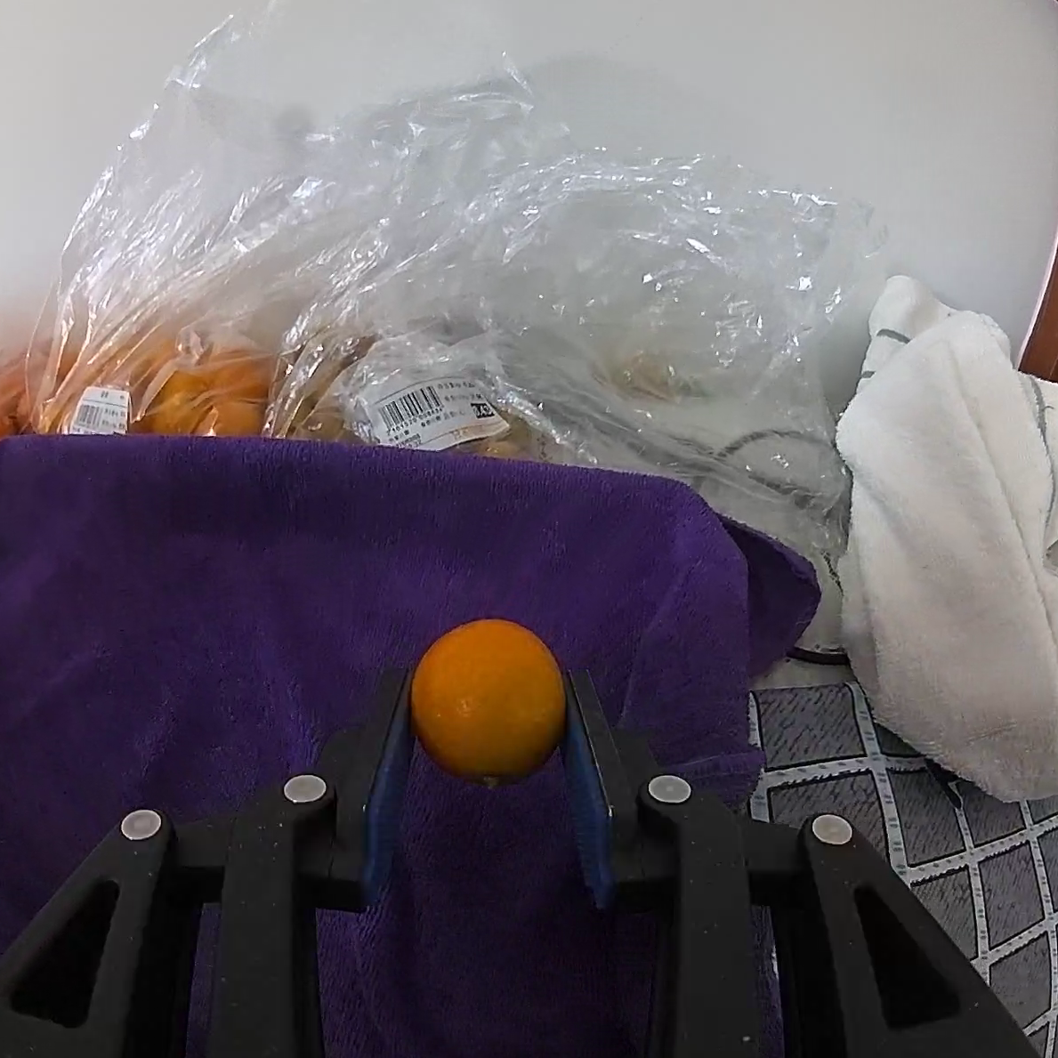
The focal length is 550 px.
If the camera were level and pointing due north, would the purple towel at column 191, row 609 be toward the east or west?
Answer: west
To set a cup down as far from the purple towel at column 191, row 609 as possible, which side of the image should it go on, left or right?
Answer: right
